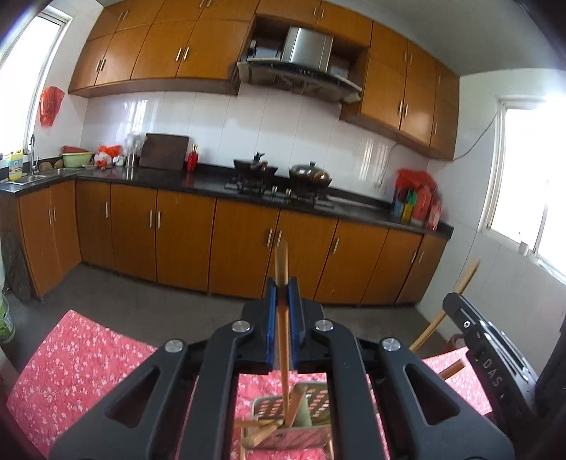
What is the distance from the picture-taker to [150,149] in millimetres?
1487

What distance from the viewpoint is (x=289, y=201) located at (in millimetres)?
1342

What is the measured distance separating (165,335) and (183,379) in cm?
126.6

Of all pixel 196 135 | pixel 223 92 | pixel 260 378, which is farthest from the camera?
pixel 196 135

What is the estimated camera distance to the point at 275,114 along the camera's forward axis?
1610mm

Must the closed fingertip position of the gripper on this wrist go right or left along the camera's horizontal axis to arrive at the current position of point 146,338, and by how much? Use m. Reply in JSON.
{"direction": "left", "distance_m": 0.760}

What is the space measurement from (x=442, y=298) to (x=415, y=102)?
1726mm

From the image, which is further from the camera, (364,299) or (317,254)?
(364,299)

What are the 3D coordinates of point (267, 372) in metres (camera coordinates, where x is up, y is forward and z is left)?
(-0.049, 0.065, 0.005)

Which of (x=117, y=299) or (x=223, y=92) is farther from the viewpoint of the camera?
(x=223, y=92)

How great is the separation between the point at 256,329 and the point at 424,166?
2.515 metres

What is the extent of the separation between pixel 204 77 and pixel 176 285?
145.1cm

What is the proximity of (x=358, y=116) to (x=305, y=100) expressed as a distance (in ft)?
1.583

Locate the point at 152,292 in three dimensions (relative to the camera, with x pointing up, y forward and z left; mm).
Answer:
(-439, 1308, 923)

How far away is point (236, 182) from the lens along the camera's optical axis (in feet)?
5.004

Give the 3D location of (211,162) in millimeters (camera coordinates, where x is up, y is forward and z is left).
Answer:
(563, 1671, 582)

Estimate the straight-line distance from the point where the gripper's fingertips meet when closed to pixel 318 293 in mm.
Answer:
1504

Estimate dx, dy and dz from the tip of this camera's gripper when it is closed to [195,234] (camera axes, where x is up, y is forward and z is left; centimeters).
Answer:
(1.7, 113.9, 53.3)

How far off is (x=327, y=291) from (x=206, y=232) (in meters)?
0.951

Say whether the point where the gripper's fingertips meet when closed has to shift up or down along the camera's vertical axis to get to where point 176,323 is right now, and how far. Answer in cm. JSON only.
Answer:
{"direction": "down", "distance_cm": 53.0}

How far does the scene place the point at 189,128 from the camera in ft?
5.092

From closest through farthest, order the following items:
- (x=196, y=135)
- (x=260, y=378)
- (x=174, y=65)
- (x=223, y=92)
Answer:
(x=260, y=378) → (x=174, y=65) → (x=223, y=92) → (x=196, y=135)

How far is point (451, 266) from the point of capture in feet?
4.841

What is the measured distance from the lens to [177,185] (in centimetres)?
117.5

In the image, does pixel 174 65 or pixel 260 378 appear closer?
pixel 260 378

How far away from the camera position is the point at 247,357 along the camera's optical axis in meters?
0.065

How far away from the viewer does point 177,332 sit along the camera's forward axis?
107.0 centimetres
